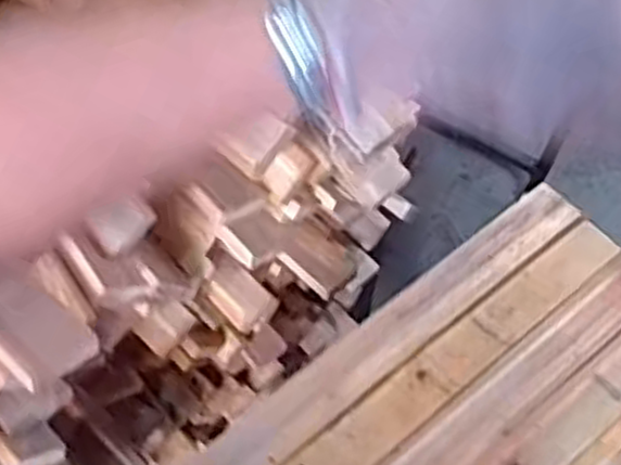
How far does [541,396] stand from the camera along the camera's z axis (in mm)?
736

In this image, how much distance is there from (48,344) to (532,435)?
41.1 centimetres

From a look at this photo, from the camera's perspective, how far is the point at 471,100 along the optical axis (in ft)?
0.854

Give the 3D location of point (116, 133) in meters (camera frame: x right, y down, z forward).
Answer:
(-0.065, -0.033, 0.281)

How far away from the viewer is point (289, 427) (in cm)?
71.0

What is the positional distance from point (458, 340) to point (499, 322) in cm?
4.3

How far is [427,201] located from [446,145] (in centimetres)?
15.6

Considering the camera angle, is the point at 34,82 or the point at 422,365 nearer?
the point at 34,82

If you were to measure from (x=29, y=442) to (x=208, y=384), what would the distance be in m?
0.434

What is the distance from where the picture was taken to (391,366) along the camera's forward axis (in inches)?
29.53

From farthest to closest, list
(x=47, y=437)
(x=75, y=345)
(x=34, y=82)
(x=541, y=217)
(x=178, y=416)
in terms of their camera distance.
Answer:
(x=178, y=416) → (x=541, y=217) → (x=47, y=437) → (x=75, y=345) → (x=34, y=82)

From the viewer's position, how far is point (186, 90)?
286 millimetres

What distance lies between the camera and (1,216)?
0.269 meters

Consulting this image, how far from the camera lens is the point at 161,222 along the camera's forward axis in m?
0.786

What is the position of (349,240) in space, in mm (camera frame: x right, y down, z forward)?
(50, 10, 1101)

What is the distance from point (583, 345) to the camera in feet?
2.515

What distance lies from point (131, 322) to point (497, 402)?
1.140ft

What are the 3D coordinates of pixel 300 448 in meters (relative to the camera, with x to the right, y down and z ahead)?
(-0.009, 0.182, 0.703)

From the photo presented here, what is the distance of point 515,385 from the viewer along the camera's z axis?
741 mm

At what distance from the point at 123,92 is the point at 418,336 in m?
0.535

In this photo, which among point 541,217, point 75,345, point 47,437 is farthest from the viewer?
point 541,217

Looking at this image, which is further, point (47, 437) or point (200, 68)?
point (47, 437)

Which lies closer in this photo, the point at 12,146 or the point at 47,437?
the point at 12,146
